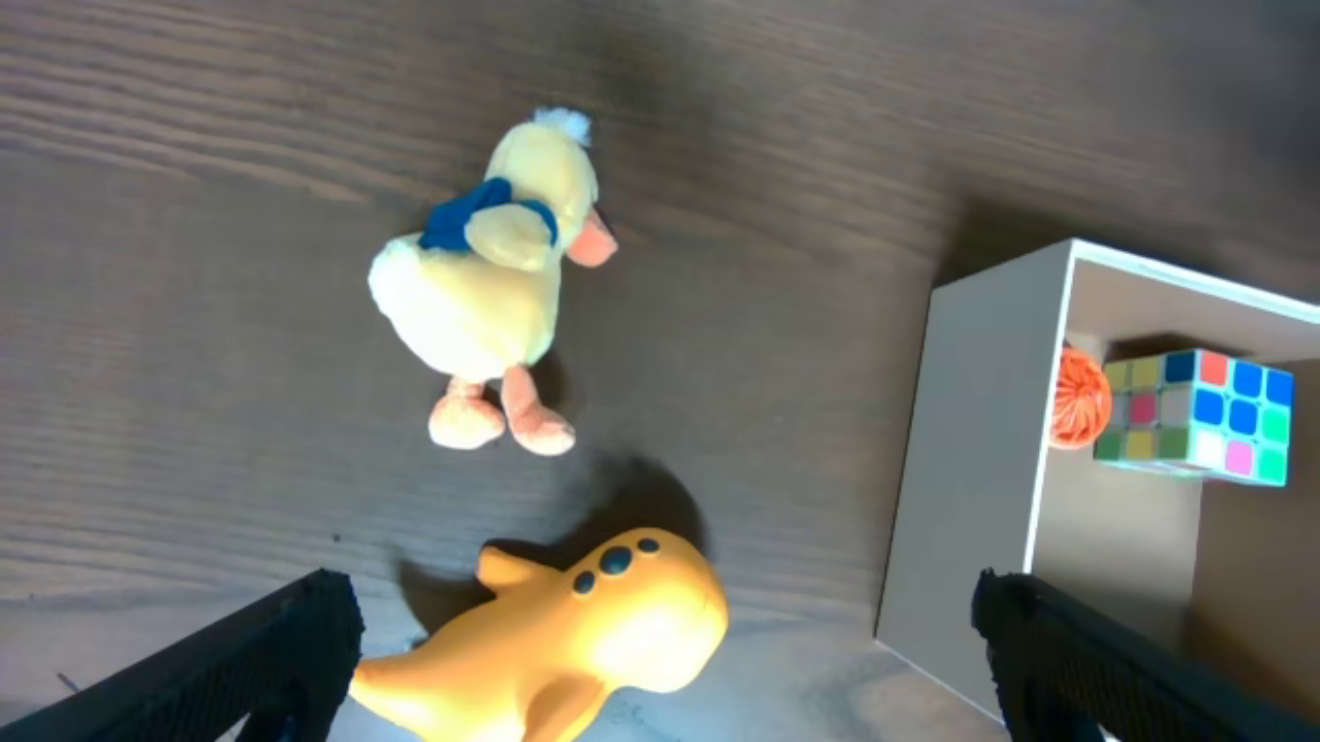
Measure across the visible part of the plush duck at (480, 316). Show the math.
Real size: about 14.2 cm
Opposite edges: (453, 445), (522, 125)
Size in pixels = sqrt((522 - 453)^2 + (445 - 125)^2) = 327 px
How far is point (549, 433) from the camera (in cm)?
27.7
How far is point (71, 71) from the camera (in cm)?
30.0
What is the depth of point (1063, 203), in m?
0.381
